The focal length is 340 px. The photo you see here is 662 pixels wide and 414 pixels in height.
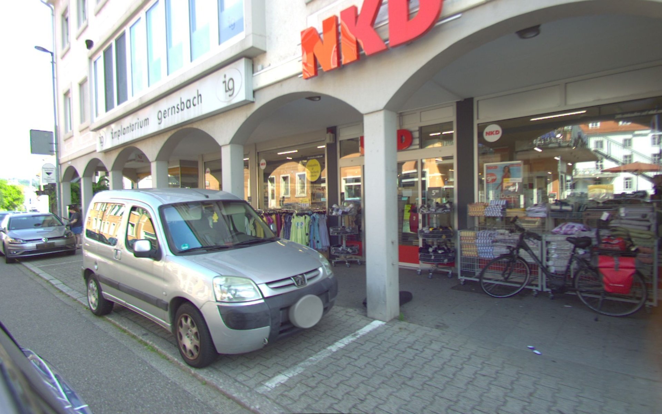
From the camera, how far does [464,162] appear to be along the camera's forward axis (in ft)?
21.0

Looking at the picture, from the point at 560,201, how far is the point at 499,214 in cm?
94

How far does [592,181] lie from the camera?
5322 mm

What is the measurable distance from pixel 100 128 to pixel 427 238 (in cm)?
1044

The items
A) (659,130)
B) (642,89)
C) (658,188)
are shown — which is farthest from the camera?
(659,130)

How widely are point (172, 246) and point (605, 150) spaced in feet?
47.1

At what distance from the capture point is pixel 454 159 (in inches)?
264

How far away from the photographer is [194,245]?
189 inches

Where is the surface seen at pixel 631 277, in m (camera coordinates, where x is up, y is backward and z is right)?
(-0.74, -3.68, 3.28)

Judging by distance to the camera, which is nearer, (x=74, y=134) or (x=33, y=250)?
(x=33, y=250)

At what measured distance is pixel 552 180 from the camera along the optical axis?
5488 millimetres

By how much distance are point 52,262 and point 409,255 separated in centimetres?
1039

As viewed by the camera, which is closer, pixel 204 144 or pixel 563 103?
pixel 563 103

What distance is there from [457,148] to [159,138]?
6.66m

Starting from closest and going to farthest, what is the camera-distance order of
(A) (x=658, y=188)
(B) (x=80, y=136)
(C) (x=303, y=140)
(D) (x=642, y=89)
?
(D) (x=642, y=89), (A) (x=658, y=188), (C) (x=303, y=140), (B) (x=80, y=136)

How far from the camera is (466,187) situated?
6361 millimetres

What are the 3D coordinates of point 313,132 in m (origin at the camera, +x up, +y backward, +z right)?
(1.85, -8.98, -0.32)

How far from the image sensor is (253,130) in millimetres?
6290

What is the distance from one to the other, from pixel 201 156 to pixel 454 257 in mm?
9990

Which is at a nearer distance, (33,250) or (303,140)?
(303,140)

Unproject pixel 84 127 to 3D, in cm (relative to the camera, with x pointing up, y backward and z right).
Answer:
(271, -1217, -853)

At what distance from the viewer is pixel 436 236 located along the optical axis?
618cm

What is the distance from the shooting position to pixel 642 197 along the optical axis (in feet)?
18.6
